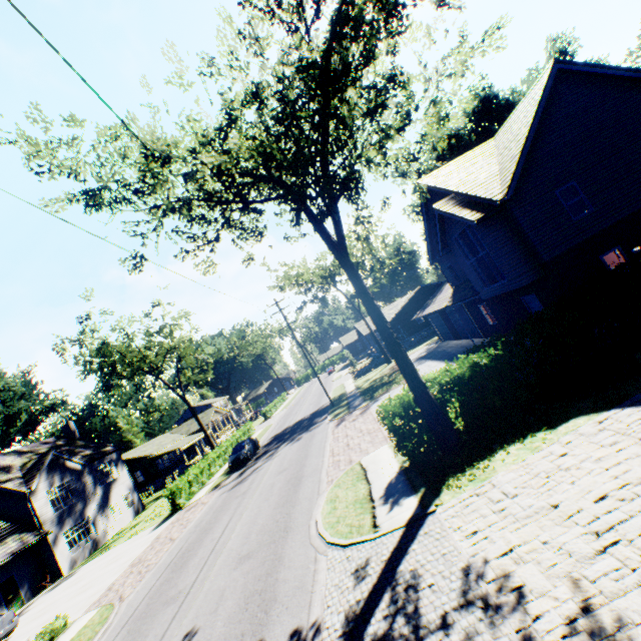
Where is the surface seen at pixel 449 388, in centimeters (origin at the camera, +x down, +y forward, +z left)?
(228, 1079, -433)

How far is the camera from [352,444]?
651 inches

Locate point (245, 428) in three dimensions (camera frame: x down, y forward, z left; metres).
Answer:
(14.73, 43.84, 10.21)

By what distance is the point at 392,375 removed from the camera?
30.5 metres

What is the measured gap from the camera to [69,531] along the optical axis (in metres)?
26.0

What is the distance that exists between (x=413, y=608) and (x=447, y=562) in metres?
1.11

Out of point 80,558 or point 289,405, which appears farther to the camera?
point 289,405

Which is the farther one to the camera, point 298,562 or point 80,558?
point 80,558

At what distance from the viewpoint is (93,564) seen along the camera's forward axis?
22.3 metres

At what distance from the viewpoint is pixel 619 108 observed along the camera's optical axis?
1484 centimetres

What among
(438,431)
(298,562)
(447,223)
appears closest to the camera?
(298,562)

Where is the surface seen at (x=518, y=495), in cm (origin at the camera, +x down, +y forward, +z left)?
(383, 702, -433)

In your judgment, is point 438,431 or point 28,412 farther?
point 28,412

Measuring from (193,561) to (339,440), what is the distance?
8.82 m

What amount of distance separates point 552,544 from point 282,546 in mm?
8024

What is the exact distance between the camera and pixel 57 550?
2419 centimetres

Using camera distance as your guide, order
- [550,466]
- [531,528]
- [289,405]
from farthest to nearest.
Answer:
[289,405] → [550,466] → [531,528]

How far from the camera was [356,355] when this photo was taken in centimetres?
7444

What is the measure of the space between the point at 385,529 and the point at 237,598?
4716mm

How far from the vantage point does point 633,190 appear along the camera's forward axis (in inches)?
569

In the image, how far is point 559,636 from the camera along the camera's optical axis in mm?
4223

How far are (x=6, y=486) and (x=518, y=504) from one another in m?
33.9

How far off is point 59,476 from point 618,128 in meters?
44.0
